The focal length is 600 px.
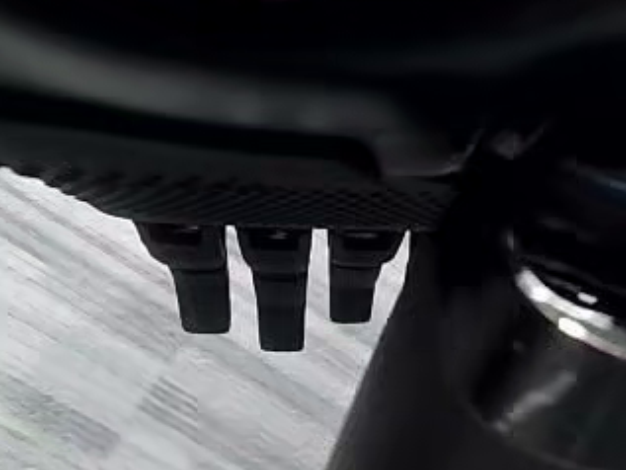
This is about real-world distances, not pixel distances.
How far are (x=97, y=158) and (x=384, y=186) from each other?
0.04 meters

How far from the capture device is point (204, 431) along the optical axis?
0.56 metres

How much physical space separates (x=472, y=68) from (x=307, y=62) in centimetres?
1.7

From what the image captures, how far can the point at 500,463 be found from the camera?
0.282 feet

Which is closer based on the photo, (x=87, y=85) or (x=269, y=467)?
(x=87, y=85)

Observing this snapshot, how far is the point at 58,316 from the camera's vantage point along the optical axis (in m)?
0.54

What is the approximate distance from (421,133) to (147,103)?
3.1 centimetres

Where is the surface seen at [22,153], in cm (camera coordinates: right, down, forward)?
(-3.5, -0.9, 7.7)

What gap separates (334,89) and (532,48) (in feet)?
0.07

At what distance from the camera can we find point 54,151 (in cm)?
7.6

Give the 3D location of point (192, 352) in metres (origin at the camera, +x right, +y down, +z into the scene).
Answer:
(-0.116, 0.114, 0.574)

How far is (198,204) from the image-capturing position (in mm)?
91

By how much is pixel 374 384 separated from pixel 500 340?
28mm

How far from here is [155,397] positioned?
550 mm

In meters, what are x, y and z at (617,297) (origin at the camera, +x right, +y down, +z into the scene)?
(0.043, 0.009, 0.082)

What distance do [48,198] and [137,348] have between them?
0.15 metres

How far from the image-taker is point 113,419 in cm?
53.2

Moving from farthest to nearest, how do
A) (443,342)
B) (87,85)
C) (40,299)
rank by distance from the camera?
(40,299), (443,342), (87,85)

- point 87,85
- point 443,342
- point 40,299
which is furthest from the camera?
point 40,299

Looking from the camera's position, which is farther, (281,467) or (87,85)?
(281,467)

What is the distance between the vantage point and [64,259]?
22.04 inches

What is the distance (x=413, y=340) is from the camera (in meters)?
0.09

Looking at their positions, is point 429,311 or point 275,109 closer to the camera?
point 275,109
